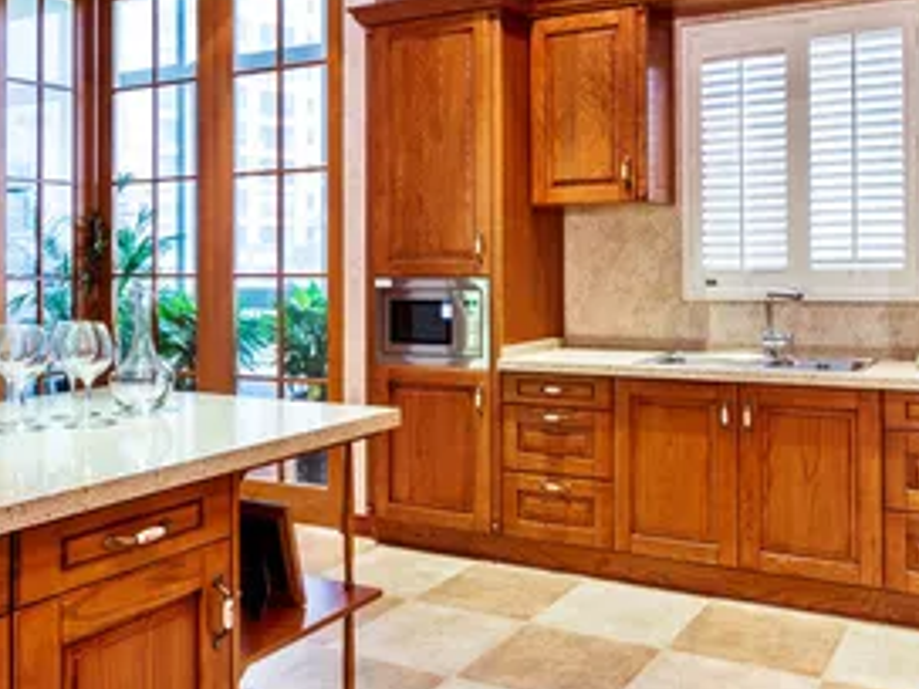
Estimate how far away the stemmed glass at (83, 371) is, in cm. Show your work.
Opposite edges: (69, 320), (92, 422)
Physical size ≈ 22.7 cm
Apparent size = √((92 − 69)² + (422 − 320)²) = 105 px
Focal length ≈ 1040 px
Distance from the camera = focal length × physical size ÷ apparent size = 1040 × 22.7 ÷ 105 = 224.8 cm
